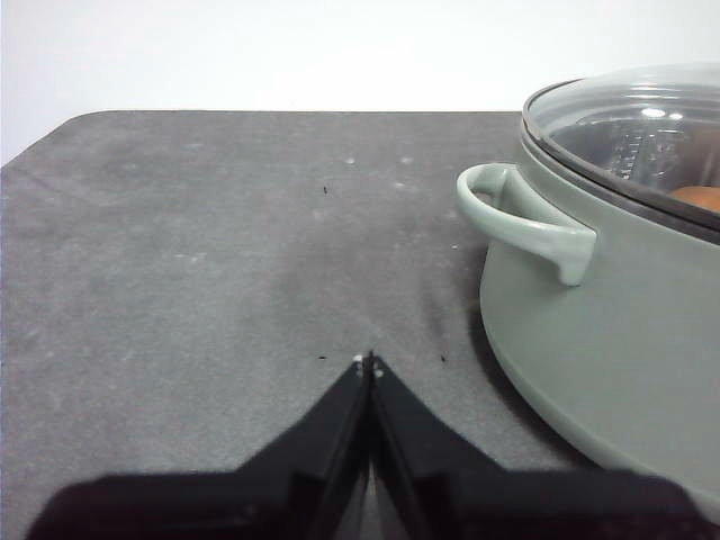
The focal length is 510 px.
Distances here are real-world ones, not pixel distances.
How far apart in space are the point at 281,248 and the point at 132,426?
0.609 ft

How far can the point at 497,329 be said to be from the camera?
0.27 metres

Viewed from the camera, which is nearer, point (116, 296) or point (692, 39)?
point (116, 296)

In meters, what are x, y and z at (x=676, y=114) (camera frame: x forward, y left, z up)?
(0.319, -0.191, 0.097)

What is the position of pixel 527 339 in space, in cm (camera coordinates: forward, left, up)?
(24.1, -7.5, -3.2)

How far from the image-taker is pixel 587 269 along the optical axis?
0.650ft

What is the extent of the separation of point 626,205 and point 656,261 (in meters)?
0.02

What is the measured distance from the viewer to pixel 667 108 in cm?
31.8

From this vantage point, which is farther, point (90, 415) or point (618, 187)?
point (90, 415)

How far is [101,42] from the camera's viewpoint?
658 millimetres

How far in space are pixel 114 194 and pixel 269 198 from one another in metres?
0.14

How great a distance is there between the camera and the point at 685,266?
168 mm

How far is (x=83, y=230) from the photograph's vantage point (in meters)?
0.43

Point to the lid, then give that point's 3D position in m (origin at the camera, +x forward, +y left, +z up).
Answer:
(641, 125), at (0.318, -0.169, 0.090)

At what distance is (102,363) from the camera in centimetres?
29.6

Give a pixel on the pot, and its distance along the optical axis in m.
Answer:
[608, 316], 0.196 m

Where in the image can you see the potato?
(700, 199)

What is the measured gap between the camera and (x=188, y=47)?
0.67 meters

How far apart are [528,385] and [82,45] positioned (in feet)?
2.29

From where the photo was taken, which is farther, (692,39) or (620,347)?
(692,39)
